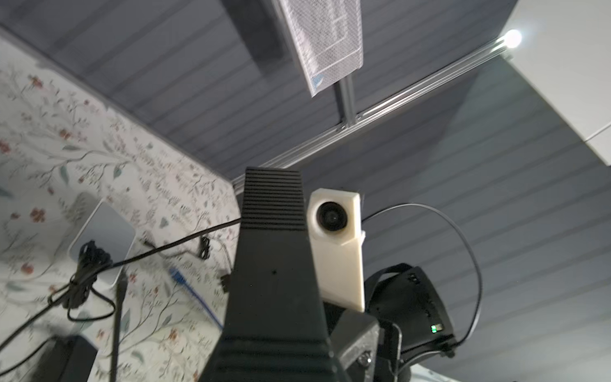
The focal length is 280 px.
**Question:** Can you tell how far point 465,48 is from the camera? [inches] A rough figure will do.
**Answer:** 34

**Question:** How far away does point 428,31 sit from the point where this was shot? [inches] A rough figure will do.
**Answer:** 29

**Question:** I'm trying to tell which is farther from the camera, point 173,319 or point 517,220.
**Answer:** point 517,220

